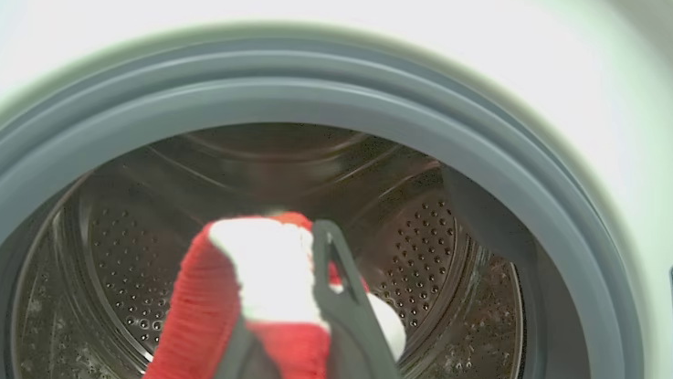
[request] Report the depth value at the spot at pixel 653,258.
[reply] About 16.8 cm
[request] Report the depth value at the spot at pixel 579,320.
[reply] About 17.1 cm
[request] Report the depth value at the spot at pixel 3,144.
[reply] About 12.7 cm
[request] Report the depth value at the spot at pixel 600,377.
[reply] About 17.7 cm
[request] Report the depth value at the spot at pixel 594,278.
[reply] About 16.1 cm
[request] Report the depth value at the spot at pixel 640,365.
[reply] About 17.6 cm
